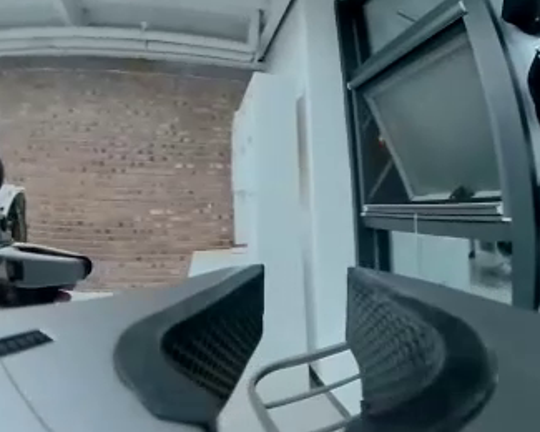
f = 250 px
depth to pixel (389, 22) - 1.13 metres
depth reading for pixel (178, 171) - 2.30 metres
pixel (284, 54) z-depth - 1.73 metres
spatial distance pixel (176, 25) to pixel (389, 22) - 2.08 metres
